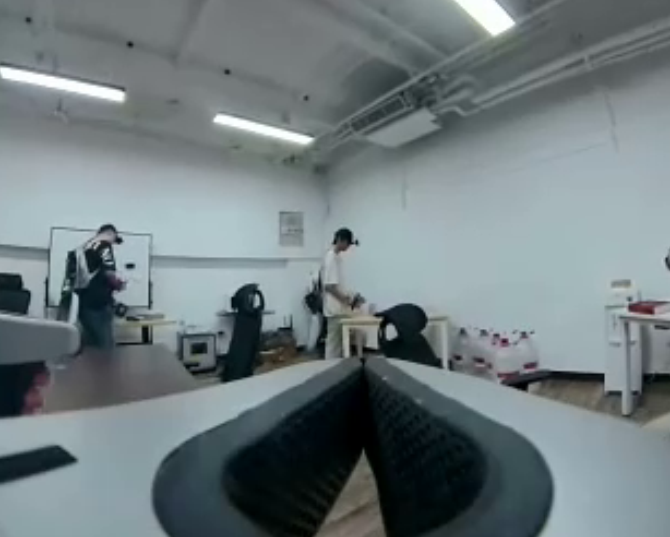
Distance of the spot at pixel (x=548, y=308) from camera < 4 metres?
Yes
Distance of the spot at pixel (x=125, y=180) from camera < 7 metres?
Yes
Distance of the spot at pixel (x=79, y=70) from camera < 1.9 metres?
No
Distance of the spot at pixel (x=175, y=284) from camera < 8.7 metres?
Yes
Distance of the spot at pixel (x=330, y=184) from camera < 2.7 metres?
No
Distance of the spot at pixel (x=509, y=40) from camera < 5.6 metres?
Yes
